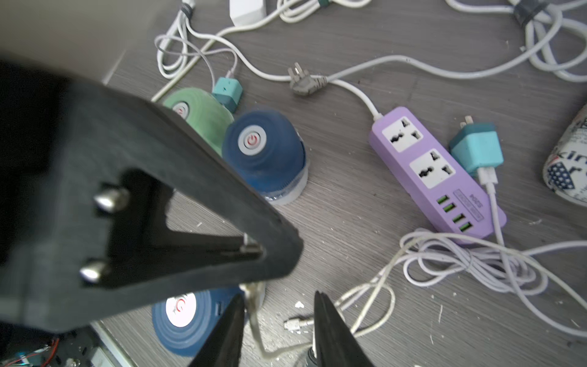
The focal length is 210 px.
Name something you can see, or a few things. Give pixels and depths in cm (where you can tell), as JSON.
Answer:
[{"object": "purple power strip", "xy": [428, 172], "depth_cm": 22.9}, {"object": "teal adapter", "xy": [476, 149], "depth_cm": 21.2}, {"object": "white cable", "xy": [257, 334]}]

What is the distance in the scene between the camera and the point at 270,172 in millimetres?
193

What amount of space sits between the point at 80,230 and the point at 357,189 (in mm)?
267

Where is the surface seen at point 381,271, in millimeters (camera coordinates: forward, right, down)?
(236, 114, 93)

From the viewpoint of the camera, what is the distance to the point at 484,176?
0.682 feet

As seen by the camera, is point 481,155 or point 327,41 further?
point 327,41

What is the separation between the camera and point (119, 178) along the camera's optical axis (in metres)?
0.055

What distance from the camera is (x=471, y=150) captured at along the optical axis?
0.213 m

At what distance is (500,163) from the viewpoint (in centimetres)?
20.3

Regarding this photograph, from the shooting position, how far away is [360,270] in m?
0.248

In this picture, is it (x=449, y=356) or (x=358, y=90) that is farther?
(x=358, y=90)

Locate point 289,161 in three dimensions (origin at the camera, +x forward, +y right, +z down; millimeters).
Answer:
(194, 6, -21)

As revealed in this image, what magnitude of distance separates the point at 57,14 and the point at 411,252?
2.467ft

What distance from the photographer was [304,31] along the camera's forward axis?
0.367 meters

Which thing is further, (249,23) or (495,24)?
(249,23)

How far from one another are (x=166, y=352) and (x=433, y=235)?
1.222 feet

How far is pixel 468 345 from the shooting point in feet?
0.676

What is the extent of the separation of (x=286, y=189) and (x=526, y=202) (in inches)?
10.29
